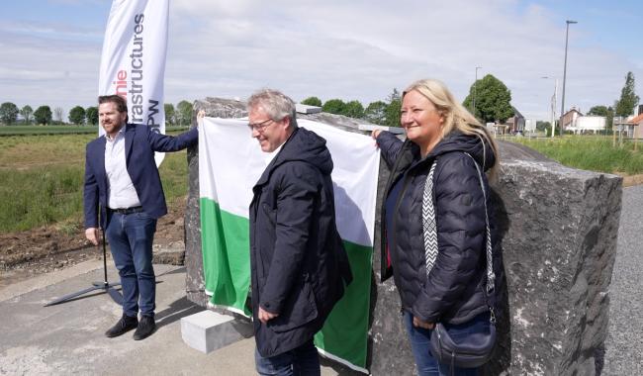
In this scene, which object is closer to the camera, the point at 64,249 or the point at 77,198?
the point at 64,249

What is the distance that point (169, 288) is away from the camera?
5398 millimetres

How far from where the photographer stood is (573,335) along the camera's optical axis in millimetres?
2529

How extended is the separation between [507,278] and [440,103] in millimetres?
1036

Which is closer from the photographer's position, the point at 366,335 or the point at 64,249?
the point at 366,335

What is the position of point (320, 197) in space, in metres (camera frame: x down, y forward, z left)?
(0.05, 2.49, 0.01)

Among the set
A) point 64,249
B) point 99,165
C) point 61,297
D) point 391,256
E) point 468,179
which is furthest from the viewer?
point 64,249

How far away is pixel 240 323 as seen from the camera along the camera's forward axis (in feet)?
13.8

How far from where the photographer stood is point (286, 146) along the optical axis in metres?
2.52

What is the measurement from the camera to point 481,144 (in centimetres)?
211

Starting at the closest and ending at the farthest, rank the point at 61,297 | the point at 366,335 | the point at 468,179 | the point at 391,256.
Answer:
the point at 468,179, the point at 391,256, the point at 366,335, the point at 61,297

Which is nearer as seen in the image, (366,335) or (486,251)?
(486,251)

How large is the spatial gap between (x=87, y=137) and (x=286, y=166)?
73.4 m

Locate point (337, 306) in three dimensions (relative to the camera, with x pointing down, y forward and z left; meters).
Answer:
(0.79, 3.42, -0.11)

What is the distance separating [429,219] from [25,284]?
17.2 ft

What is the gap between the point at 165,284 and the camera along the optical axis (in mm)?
5523

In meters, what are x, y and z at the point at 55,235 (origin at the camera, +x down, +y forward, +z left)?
(0.78, 8.48, 4.40)

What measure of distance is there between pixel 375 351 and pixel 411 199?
58.1 inches

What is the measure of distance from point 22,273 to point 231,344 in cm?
377

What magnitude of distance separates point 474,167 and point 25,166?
98.9ft

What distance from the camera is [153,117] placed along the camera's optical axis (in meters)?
5.32

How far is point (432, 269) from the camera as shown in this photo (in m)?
2.05

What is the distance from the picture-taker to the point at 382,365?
3225 millimetres
